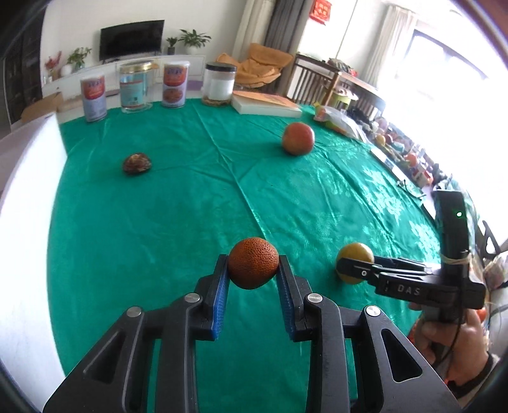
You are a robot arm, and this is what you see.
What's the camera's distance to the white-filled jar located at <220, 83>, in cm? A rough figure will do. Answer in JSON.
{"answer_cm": 42}

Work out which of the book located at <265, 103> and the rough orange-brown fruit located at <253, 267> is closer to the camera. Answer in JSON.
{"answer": "rough orange-brown fruit"}

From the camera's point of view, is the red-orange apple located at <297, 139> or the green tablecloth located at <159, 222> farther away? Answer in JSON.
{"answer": "red-orange apple"}

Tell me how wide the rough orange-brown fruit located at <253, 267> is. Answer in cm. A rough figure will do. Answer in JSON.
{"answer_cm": 3}

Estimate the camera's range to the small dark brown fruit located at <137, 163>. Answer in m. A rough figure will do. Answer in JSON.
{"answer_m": 0.24}

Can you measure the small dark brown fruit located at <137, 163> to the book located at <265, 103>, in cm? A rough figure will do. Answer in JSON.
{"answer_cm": 39}

